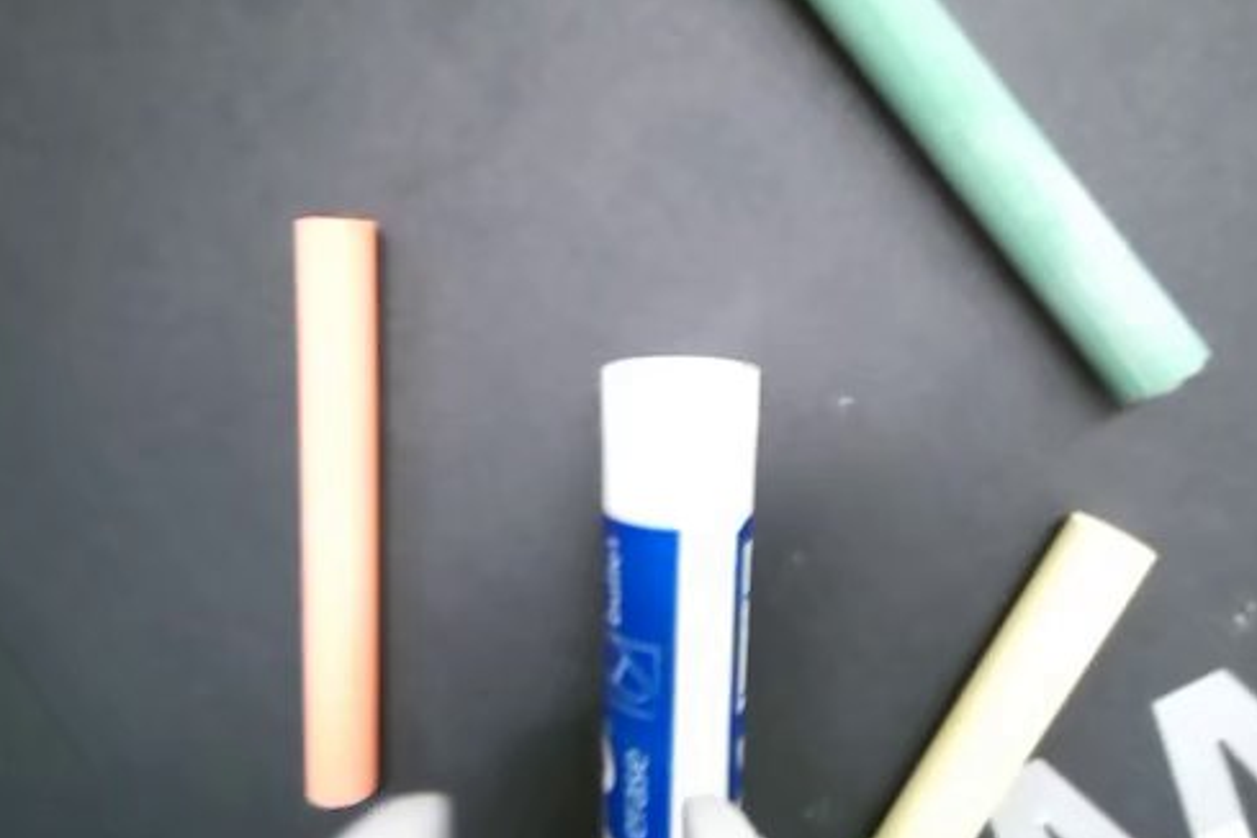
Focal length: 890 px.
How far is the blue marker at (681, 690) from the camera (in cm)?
10.2
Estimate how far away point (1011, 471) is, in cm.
10.7
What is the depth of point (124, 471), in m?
0.129
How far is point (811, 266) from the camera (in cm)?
10.6
